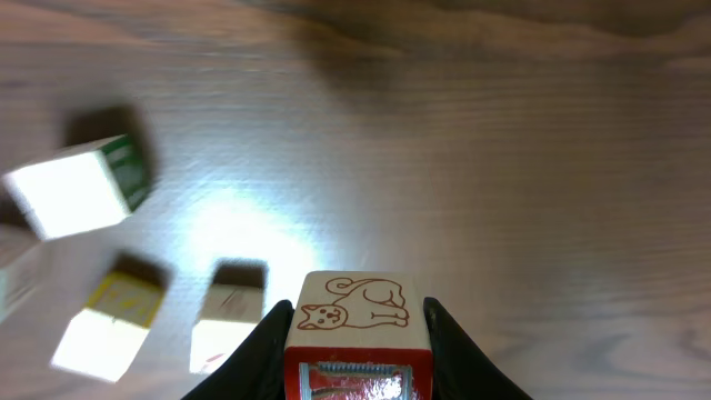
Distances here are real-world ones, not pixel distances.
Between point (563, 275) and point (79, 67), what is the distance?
28.1cm

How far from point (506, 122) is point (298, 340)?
0.158m

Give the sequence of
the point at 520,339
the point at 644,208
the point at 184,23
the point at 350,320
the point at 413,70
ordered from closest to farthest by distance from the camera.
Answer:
the point at 350,320 < the point at 184,23 < the point at 413,70 < the point at 644,208 < the point at 520,339

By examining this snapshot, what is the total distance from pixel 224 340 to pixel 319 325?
0.118m

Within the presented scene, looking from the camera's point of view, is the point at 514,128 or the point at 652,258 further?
the point at 652,258

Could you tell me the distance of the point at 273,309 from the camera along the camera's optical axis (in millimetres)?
88

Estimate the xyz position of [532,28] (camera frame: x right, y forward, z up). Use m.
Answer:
(0.085, 0.168, 0.080)

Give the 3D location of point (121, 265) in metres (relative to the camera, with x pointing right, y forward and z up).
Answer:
(-0.117, 0.182, -0.034)

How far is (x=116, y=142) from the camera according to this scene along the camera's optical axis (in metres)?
0.149

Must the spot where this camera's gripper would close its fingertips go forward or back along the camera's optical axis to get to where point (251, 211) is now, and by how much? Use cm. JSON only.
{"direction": "forward", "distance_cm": 8.7}

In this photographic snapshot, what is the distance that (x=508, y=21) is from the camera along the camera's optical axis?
0.543ft

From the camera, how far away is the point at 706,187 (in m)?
0.220

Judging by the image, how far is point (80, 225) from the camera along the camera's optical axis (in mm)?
140

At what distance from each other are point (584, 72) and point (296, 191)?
158mm

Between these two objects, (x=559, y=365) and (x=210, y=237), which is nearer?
(x=210, y=237)

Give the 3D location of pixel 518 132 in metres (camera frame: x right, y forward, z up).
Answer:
(0.087, 0.187, 0.034)

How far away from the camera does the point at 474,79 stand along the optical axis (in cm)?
17.4

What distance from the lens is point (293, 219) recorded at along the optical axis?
0.612 feet

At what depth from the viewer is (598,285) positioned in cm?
23.8

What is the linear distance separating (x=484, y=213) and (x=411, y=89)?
83mm

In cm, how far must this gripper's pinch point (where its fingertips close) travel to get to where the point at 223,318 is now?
10.3

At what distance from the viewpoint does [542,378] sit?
265mm

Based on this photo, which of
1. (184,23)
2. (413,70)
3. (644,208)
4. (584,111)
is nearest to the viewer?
(184,23)

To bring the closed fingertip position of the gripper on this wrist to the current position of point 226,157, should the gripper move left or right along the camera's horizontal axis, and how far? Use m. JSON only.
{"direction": "left", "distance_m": 0.059}

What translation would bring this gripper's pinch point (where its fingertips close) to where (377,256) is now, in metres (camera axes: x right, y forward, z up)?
(0.014, 0.108, 0.003)

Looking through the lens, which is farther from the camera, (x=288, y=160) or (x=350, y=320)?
(x=288, y=160)

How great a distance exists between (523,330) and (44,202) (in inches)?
10.68
